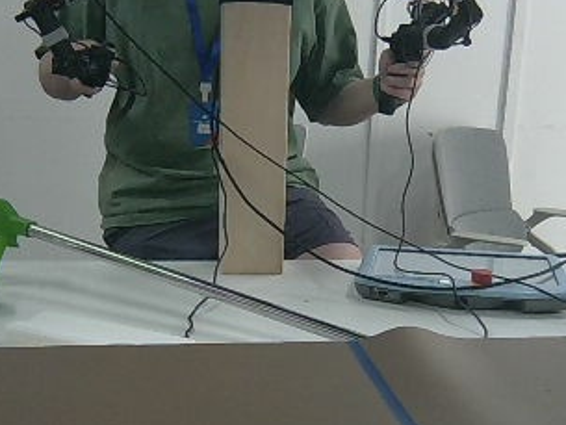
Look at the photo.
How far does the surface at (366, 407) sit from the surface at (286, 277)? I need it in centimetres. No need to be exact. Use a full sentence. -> As the crow flies, the surface at (286, 277) to the surface at (366, 407) is 72cm.
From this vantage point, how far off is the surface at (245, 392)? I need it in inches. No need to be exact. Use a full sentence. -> The distance from the camera to the surface at (245, 392) is 24in.
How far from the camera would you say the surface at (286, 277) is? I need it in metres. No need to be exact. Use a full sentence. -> The camera sees the surface at (286, 277) at a depth of 1.30m.
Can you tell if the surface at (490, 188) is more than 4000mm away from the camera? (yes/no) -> No
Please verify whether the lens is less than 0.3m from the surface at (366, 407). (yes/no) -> No
